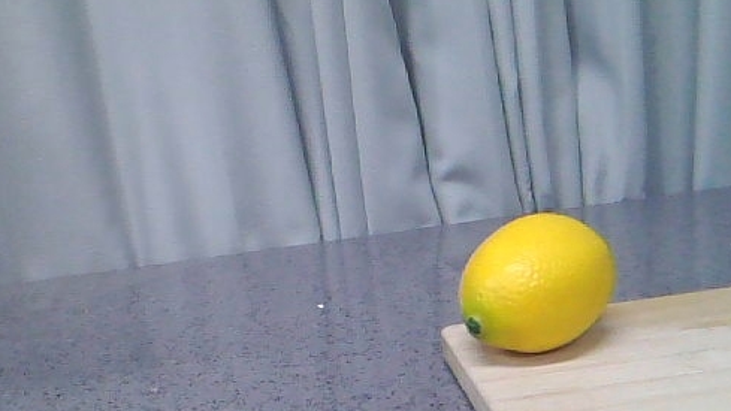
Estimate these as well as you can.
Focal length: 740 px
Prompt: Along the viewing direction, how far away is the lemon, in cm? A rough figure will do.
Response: 35 cm.

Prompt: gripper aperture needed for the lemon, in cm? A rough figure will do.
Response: 8 cm.

